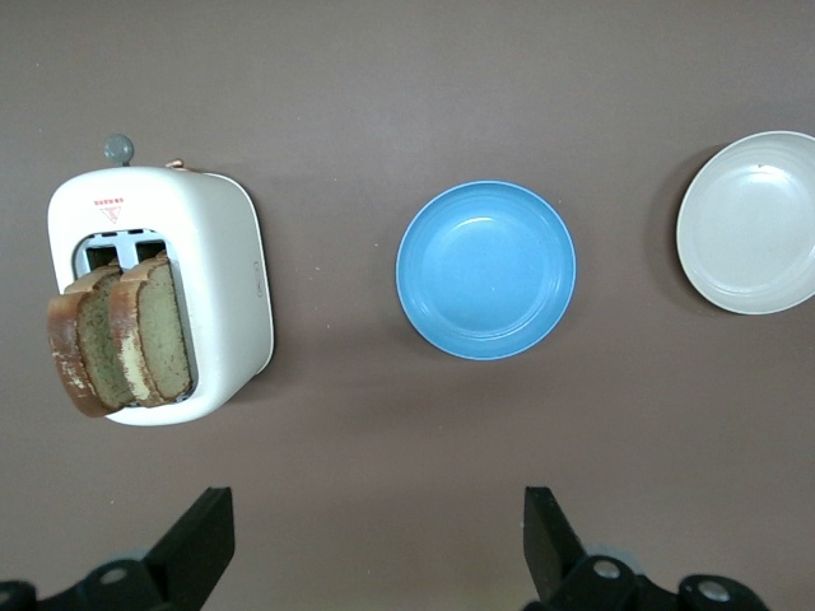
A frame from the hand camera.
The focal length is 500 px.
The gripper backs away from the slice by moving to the right.
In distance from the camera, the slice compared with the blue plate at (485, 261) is closer.
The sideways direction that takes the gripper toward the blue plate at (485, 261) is right.
